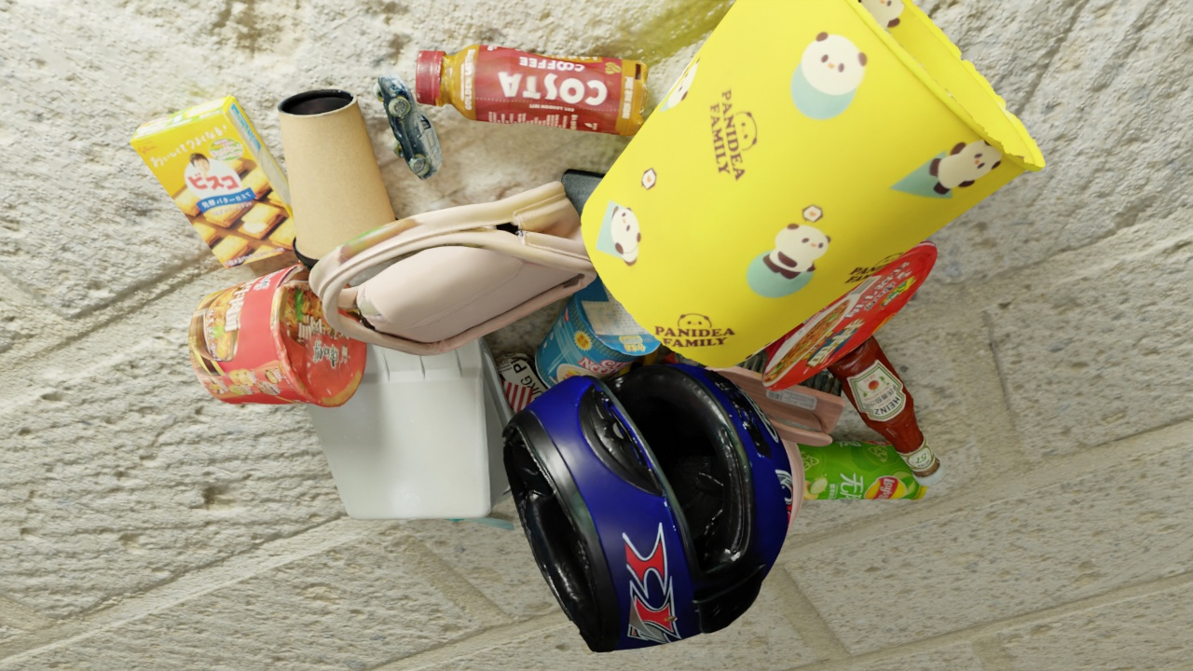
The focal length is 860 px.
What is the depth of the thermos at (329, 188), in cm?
70.3
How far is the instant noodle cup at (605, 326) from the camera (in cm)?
83.2
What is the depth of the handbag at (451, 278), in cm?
68.2
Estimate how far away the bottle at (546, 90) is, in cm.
66.2
